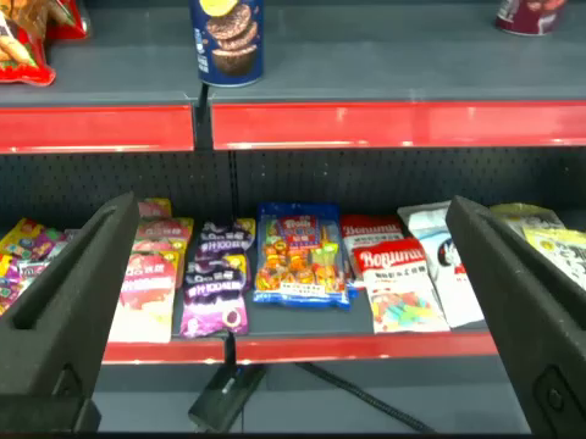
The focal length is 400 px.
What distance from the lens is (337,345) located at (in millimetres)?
656

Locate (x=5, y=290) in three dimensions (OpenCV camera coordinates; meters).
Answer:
(-0.510, 0.127, 0.672)

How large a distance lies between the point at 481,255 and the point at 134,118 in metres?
0.326

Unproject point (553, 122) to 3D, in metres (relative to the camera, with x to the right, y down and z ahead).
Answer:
(0.238, -0.089, 0.386)

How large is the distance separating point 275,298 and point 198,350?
14.8cm

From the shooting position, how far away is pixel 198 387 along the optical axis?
93.0 cm

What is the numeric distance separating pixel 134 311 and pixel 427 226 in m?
0.540

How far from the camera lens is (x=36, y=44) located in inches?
15.53

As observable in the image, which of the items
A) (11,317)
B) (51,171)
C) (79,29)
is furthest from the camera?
(51,171)

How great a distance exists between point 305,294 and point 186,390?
47.1cm

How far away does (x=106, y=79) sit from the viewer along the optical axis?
38.8 cm

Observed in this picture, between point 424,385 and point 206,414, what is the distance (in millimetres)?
527

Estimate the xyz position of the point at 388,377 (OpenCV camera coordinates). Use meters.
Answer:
(0.235, 0.392, 1.003)

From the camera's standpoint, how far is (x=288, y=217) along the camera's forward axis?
2.560 feet

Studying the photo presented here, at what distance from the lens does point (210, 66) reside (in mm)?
369

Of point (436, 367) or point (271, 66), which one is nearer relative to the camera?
point (271, 66)

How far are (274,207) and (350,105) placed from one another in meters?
0.449

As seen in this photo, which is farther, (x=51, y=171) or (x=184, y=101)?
(x=51, y=171)

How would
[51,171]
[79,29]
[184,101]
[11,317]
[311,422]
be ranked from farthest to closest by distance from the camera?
[311,422], [51,171], [79,29], [184,101], [11,317]

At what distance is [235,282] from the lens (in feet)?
2.252

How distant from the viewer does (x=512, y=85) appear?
1.311 feet

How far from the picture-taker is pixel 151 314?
0.637 metres

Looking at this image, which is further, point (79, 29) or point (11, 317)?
point (79, 29)
